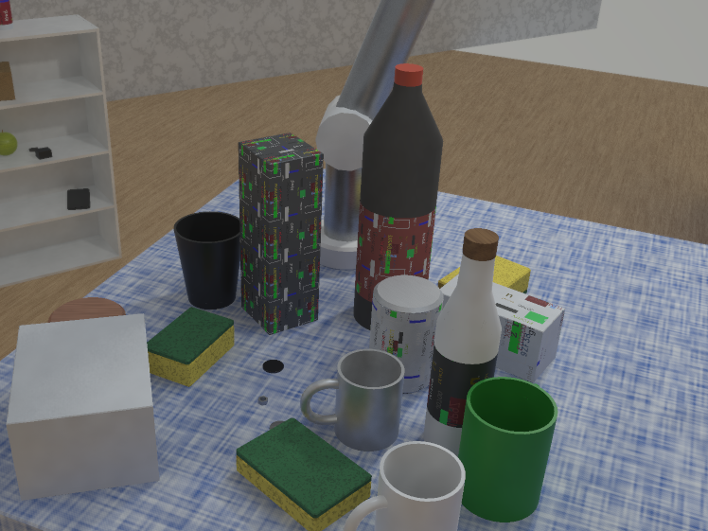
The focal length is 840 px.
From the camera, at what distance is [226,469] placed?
31.33 inches

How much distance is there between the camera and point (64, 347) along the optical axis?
80.3 centimetres

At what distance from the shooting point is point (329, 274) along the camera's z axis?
1128 mm

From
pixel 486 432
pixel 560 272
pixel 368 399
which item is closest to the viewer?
pixel 486 432

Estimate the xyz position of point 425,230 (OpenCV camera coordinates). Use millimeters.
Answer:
(81, -40, 955)

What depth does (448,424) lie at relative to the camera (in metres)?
0.806

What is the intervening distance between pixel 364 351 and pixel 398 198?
0.594 feet

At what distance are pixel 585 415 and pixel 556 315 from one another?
0.114 metres

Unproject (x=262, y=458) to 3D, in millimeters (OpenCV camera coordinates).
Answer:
(-84, 178, 773)

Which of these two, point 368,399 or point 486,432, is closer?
point 486,432

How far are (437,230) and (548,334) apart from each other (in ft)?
1.197

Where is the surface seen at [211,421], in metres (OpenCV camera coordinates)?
(-0.145, 0.159, 0.855)

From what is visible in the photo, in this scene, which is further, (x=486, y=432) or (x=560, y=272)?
(x=560, y=272)

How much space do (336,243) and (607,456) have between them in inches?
17.94

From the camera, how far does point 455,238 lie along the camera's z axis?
4.051ft

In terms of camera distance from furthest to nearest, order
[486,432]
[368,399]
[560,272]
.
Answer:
[560,272] → [368,399] → [486,432]

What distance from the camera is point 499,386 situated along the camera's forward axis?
0.776 metres

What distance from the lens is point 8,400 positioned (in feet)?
2.844

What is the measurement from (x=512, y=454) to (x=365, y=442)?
0.163m

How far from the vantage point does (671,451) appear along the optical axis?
852mm

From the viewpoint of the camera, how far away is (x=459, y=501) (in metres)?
0.661

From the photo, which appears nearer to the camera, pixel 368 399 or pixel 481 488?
pixel 481 488

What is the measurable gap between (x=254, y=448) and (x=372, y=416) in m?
0.116
